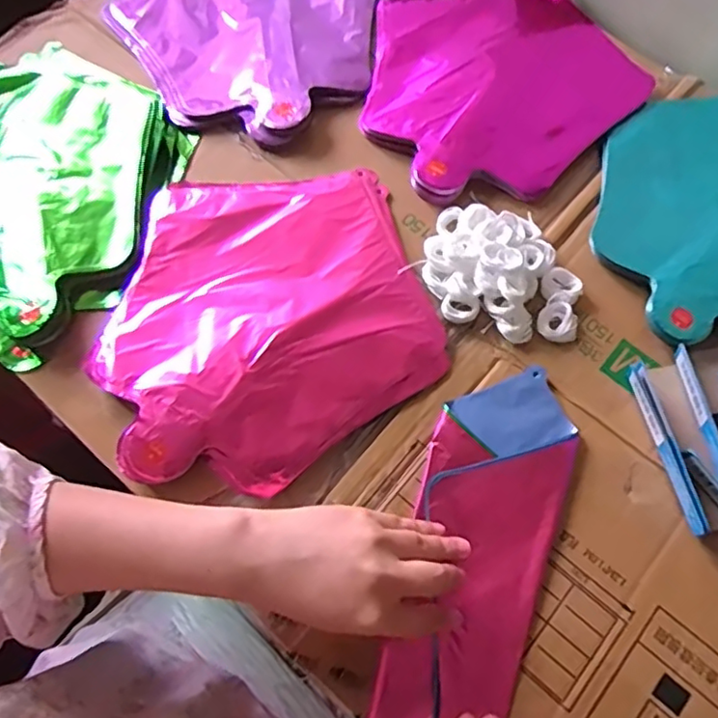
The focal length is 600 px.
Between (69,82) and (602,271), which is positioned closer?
(602,271)

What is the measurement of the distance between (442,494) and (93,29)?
0.513m

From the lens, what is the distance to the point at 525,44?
53.3 centimetres

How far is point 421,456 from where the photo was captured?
1.350 ft

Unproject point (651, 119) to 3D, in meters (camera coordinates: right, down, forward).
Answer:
(0.248, -0.203, 0.506)

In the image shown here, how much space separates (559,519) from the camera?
39.1 cm

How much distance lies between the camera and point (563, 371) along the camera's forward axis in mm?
432

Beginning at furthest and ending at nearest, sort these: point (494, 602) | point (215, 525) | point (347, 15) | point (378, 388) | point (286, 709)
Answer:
1. point (347, 15)
2. point (286, 709)
3. point (378, 388)
4. point (494, 602)
5. point (215, 525)

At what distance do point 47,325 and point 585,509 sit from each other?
393 millimetres

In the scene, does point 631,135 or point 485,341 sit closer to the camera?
point 485,341

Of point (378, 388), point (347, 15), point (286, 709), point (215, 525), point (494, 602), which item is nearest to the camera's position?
point (215, 525)

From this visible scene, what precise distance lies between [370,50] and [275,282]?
0.249 m

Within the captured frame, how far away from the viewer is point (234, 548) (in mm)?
332

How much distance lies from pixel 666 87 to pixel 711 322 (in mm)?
238

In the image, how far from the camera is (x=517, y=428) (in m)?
0.410

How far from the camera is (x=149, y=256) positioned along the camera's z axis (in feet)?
1.486

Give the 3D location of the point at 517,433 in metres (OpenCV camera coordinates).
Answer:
(0.108, 0.051, 0.409)

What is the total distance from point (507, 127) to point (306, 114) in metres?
0.166

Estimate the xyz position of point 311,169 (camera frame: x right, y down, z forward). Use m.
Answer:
(-0.039, -0.156, 0.494)

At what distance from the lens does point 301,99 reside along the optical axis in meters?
0.496

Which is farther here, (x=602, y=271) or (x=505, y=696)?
(x=602, y=271)

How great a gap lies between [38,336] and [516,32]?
0.476m

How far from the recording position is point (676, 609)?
1.239 feet
